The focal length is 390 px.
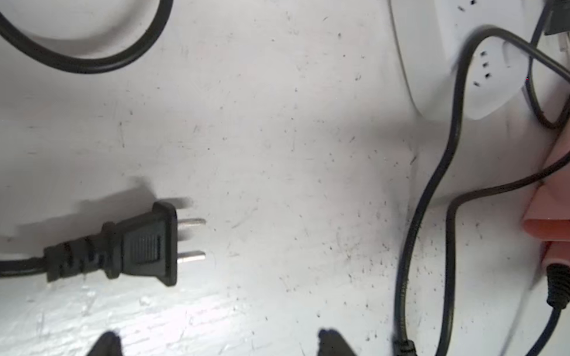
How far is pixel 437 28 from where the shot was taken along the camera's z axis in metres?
0.22

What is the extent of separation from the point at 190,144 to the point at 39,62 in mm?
65

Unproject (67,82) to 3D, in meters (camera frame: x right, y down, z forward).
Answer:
(-0.078, -0.032, 0.128)

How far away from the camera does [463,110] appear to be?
225 mm

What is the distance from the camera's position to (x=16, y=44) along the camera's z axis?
0.351ft

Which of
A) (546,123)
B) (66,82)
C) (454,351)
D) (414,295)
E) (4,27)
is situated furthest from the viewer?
(546,123)

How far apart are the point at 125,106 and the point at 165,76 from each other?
2.1 centimetres

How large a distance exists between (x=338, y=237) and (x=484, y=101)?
11.8 cm

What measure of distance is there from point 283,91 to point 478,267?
0.21 m

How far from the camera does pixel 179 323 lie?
16.7 centimetres

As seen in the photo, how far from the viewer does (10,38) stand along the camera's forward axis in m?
0.11

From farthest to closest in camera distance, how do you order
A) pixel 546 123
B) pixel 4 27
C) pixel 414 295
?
1. pixel 546 123
2. pixel 414 295
3. pixel 4 27

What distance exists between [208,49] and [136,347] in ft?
0.39

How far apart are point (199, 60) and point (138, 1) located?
0.03m

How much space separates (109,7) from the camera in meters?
0.14

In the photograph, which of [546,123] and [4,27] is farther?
[546,123]

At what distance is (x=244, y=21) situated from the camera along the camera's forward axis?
175 millimetres

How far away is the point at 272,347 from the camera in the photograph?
0.657ft

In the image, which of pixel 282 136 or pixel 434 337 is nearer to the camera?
pixel 282 136

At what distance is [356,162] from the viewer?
23.0 centimetres

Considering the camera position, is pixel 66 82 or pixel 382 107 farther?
pixel 382 107

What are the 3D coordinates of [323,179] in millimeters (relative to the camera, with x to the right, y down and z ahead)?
(18, -1, 213)

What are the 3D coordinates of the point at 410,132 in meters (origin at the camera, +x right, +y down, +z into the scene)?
(0.075, -0.028, 0.259)
